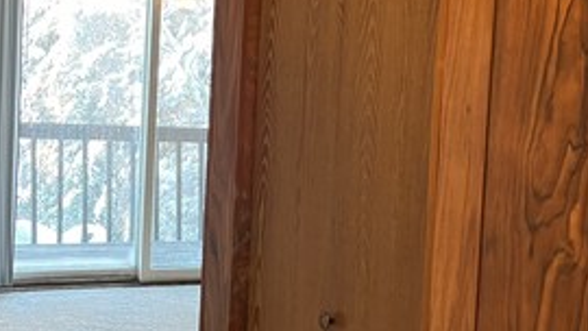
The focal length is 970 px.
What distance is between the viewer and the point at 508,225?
3.32ft

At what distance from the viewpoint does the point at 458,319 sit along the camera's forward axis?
1.06 metres

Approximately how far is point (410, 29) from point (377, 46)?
66 mm

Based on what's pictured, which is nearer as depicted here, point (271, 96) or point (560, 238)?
point (560, 238)

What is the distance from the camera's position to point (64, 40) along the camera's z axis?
17.3 ft

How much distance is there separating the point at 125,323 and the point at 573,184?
3.90m

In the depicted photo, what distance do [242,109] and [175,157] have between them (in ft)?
14.0

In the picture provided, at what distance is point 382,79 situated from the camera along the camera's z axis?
48.2 inches

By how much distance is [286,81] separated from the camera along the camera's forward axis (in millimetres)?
1417

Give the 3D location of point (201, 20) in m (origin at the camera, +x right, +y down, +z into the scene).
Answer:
(-0.55, -0.86, 5.71)

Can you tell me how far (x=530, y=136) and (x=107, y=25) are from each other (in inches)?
184

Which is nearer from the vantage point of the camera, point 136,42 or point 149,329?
point 149,329

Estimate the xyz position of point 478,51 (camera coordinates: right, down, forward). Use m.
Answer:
(0.19, -0.12, 1.03)

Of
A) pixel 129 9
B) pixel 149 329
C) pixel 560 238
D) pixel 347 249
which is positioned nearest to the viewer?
pixel 560 238

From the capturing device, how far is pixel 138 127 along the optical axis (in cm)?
553

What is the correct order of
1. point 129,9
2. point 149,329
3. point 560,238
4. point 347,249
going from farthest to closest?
point 129,9 → point 149,329 → point 347,249 → point 560,238

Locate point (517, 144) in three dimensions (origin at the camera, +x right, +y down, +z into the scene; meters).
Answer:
(0.22, -0.02, 1.00)

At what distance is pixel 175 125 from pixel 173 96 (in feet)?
0.55

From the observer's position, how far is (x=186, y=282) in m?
5.76

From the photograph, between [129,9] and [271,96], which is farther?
[129,9]

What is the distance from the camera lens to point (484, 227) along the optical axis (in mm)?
1036

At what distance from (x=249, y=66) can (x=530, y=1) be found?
57 cm

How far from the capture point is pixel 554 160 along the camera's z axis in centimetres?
96
